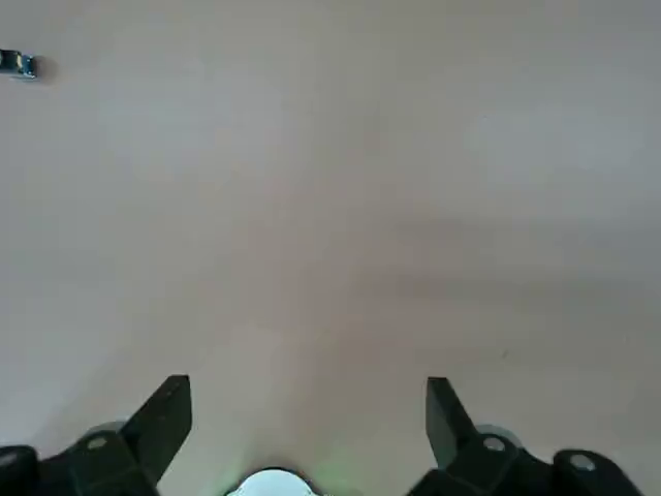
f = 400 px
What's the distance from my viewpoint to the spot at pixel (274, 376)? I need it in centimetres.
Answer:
That's 68.6 cm.
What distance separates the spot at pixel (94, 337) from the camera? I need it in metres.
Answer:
Roughly 0.668 m from the viewpoint.
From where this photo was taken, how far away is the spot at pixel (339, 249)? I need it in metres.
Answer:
Its depth is about 0.641 m.
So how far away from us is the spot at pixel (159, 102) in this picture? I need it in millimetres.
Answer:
Roughly 591 mm.
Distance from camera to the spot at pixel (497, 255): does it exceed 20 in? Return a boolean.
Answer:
true
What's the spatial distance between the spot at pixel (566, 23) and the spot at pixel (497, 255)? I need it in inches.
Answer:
About 13.9 in apart.
